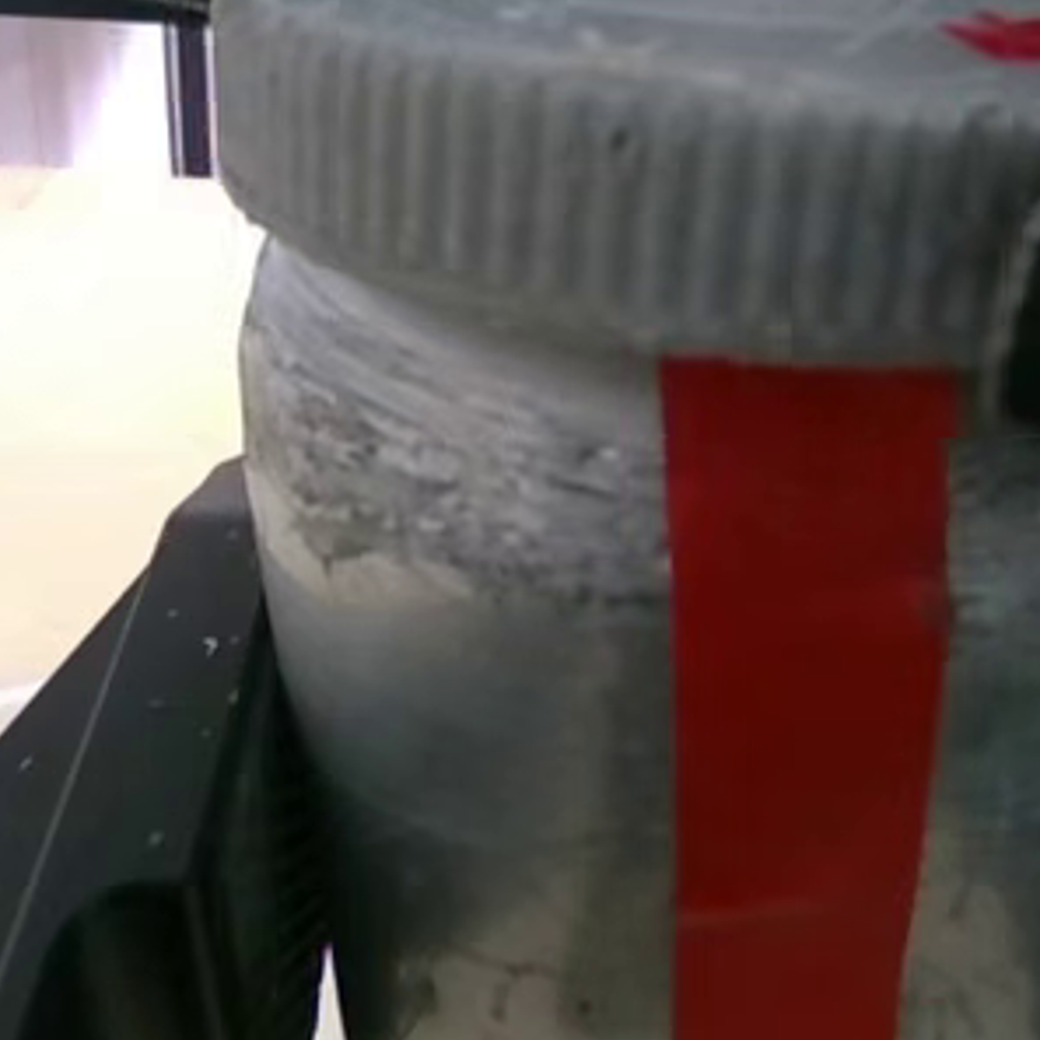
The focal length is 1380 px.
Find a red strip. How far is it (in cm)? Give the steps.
Position in the image: (803, 470)
Opposite edges: (677, 791), (929, 791)
Apparent size = 929 - 677 = 252 px
Actual size ≈ 1.0 cm
Depth = focal length × actual size / apparent size = 1380 × 1.0 / 252 = 5.5 cm
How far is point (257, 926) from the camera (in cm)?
6.4
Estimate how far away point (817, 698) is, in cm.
5.5
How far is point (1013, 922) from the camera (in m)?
0.061
